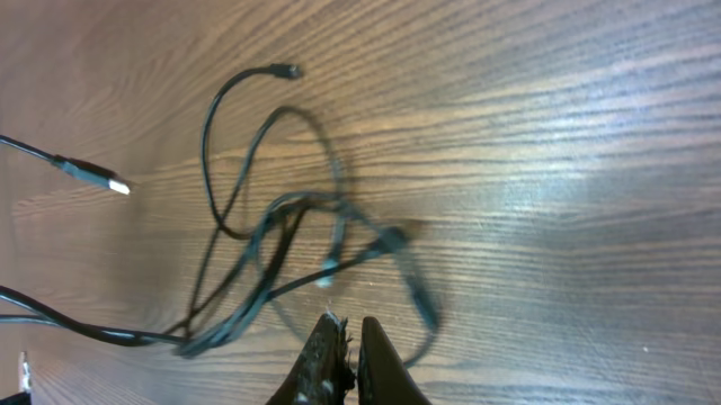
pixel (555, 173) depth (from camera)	19.6 cm.
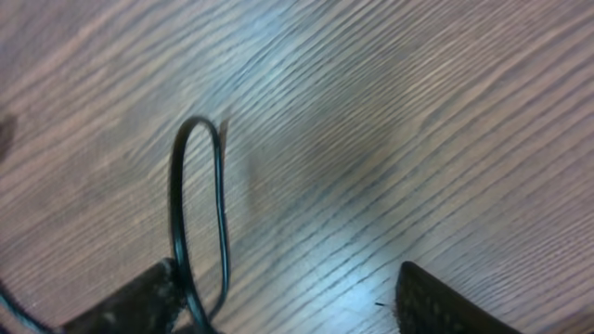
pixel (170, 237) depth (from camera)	20.5 cm.
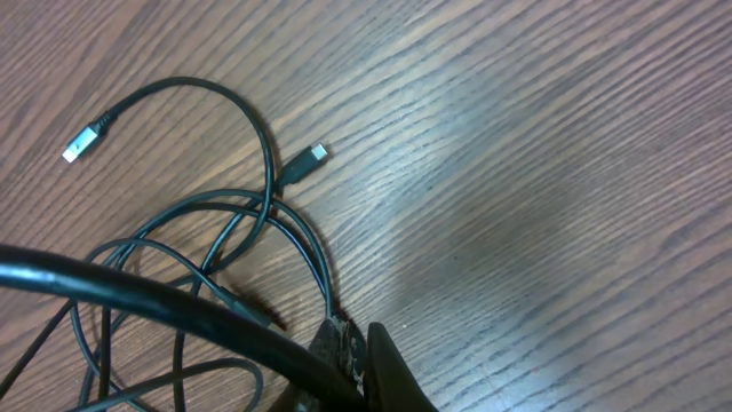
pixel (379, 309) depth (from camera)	21.7 cm.
